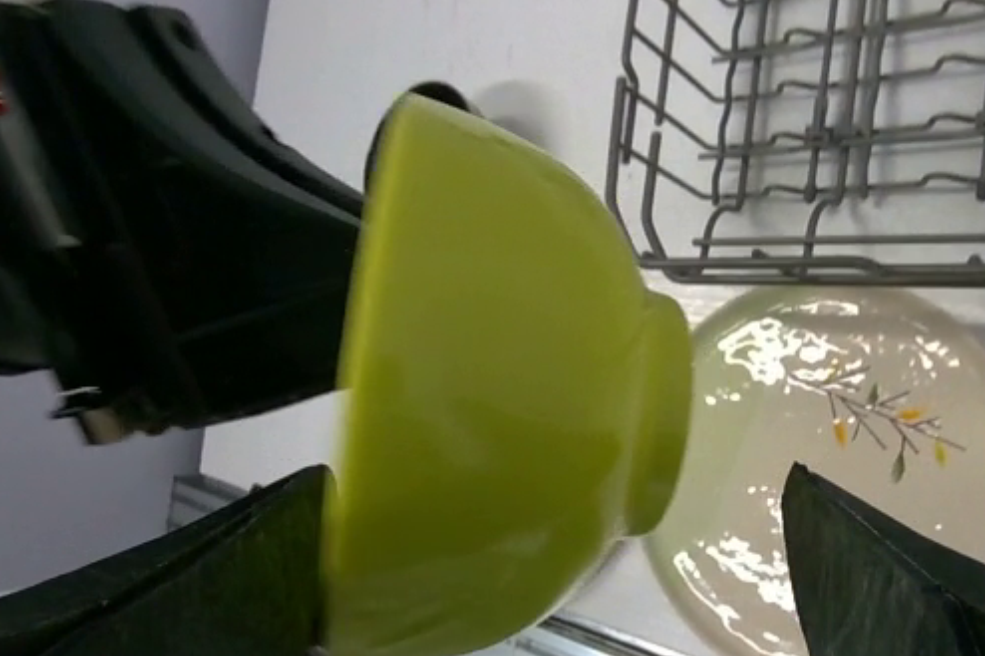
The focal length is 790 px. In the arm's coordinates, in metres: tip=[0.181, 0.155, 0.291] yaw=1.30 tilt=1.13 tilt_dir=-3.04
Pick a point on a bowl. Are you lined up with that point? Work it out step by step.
Bowl: at (517, 373)
Going straight down, the gripper lands at: (947, 490)
Error right in the picture ≈ 0.018 m (as if seen from straight overhead; perspective puts the point's pixel left of the landing spot)
Error up in the picture ≈ 0.016 m
Picture right, in the arm's axes = (cos(yaw), sin(yaw)) = (cos(1.30), sin(1.30)) = (0.267, 0.964)
Picture up, in the arm's axes = (-sin(yaw), cos(yaw)) = (-0.964, 0.267)
Move = error right × picture right + error up × picture up = 0.018 × (0.267, 0.964) + 0.016 × (-0.964, 0.267) = (-0.011, 0.022) m
Target = tip + move = (0.181, 0.155) + (-0.011, 0.022) = (0.170, 0.177) m
Length of the move = √((-0.011)² + 0.022²) = 0.025 m
Lined up (within 0.02 m)? 0.025 ≥ 0.02, so no
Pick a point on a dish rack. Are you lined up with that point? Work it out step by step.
Dish rack: at (890, 110)
Going straight down, the gripper lands at: (947, 490)
Error right in the picture ≈ -0.017 m
Error up in the picture ≈ 0.192 m
Picture right, in the arm's axes = (cos(yaw), sin(yaw)) = (cos(1.30), sin(1.30)) = (0.267, 0.964)
Picture up, in the arm's axes = (-sin(yaw), cos(yaw)) = (-0.964, 0.267)
Move = error right × picture right + error up × picture up = -0.017 × (0.267, 0.964) + 0.192 × (-0.964, 0.267) = (-0.190, 0.035) m
Target = tip + move = (0.181, 0.155) + (-0.190, 0.035) = (-0.009, 0.190) m
Length of the move = √((-0.190)² + 0.035²) = 0.193 m
Lined up (within 0.02 m)? 0.193 ≥ 0.02, so no
